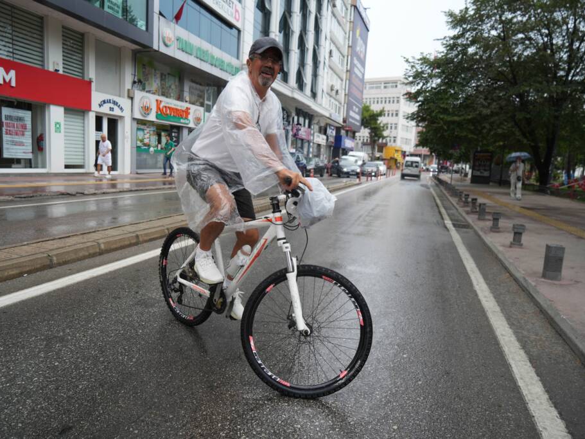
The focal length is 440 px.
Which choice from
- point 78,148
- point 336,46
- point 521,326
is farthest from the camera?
point 336,46

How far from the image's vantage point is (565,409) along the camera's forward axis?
257 cm

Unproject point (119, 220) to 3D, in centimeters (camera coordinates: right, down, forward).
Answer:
(-315, 1, 785)

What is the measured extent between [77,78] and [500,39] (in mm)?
19707

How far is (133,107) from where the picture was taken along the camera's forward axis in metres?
21.7

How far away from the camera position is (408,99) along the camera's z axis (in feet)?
75.2

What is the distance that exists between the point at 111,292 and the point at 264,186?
7.40 feet

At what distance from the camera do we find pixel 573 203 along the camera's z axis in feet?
66.2

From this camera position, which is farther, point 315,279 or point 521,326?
point 521,326

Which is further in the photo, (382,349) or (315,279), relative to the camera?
(382,349)

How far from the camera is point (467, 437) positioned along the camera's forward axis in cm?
222

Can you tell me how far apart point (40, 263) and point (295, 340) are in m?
3.27

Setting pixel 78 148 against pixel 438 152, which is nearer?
pixel 78 148

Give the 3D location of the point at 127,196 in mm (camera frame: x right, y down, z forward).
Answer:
(-4661, -653, 12192)

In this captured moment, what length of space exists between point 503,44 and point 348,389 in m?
21.6

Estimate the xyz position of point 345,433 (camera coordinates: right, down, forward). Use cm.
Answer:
(26, 106, 218)

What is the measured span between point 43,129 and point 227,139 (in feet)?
59.1

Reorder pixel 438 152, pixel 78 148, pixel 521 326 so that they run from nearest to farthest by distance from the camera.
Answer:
pixel 521 326 < pixel 78 148 < pixel 438 152

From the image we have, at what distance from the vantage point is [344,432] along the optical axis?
2186mm

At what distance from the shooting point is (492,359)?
3.18 metres

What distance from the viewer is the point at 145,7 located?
2079cm

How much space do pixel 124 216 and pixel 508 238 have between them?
25.1 ft

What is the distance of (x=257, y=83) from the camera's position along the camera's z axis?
273 centimetres
